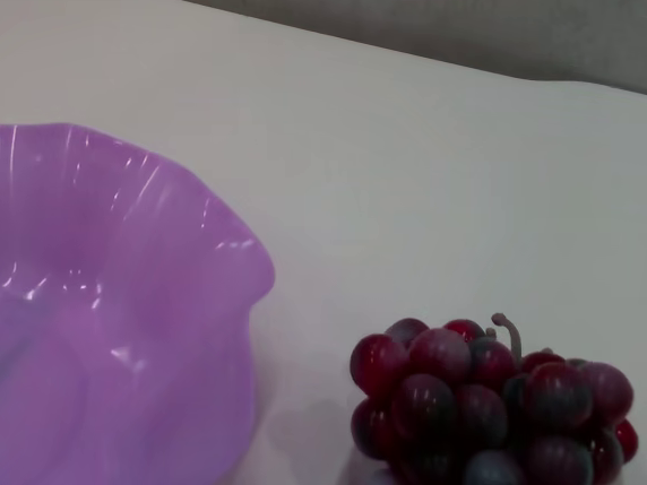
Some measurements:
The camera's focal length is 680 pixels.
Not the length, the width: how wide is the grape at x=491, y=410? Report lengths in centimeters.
The physical width of the grape at x=491, y=410 comes out to 1.4 centimeters.
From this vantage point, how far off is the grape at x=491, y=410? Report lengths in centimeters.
Relative to the camera, the grape at x=491, y=410 sits at a depth of 19.9 centimeters.
